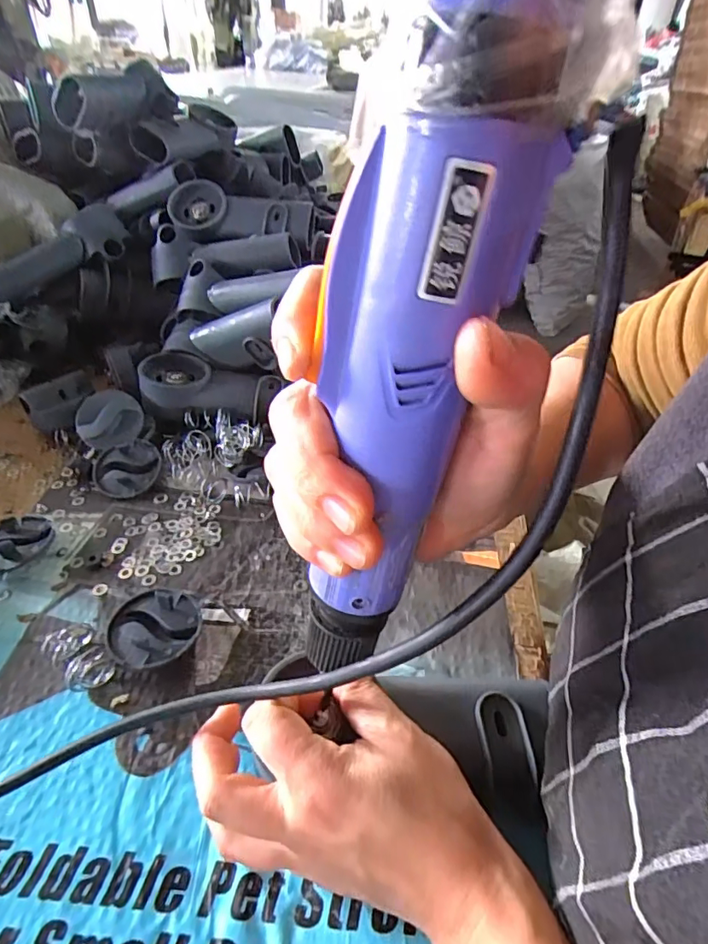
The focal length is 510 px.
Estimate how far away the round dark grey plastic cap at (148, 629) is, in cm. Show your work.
Edges: (106, 628), (200, 628)
Actual size ≈ 6.1 cm
Size in the image = 200 - 106 = 94 px
Distance from the camera = focal length × actual size / size in the image = 510 × 6.1 / 94 = 33.1 cm
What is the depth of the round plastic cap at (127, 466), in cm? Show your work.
Edges: (92, 469), (161, 469)
Actual size ≈ 6.1 cm
Size in the image = 161 - 92 = 69 px
Distance from the camera = focal length × actual size / size in the image = 510 × 6.1 / 69 = 45.1 cm
